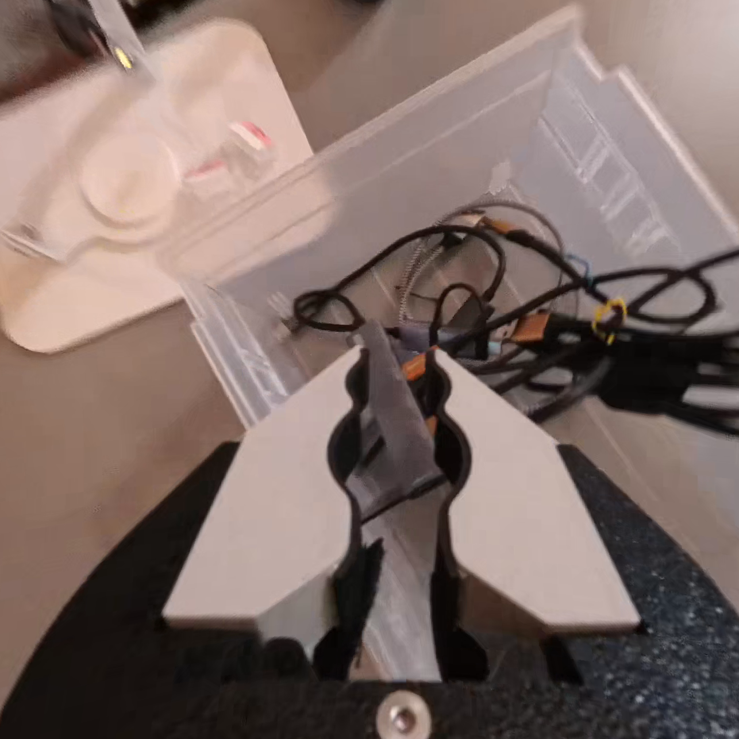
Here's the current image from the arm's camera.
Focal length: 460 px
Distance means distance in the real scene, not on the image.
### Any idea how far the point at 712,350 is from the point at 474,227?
About 15.5 cm, straight-line.

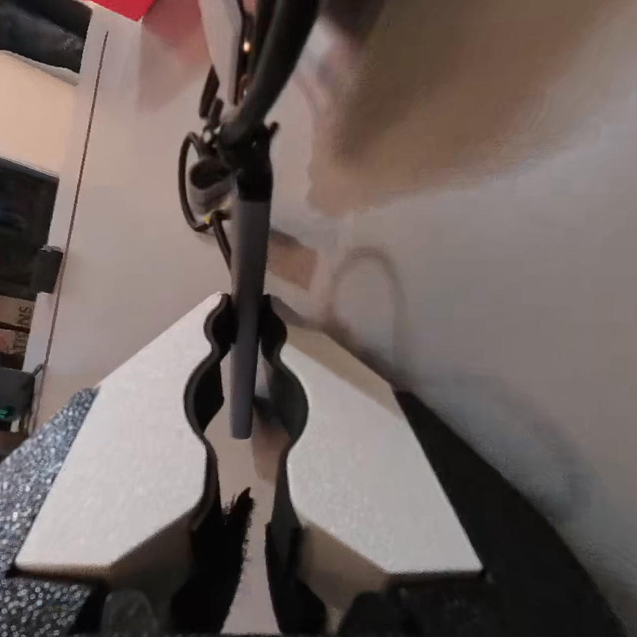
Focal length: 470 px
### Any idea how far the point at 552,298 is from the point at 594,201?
About 2.1 cm, straight-line.

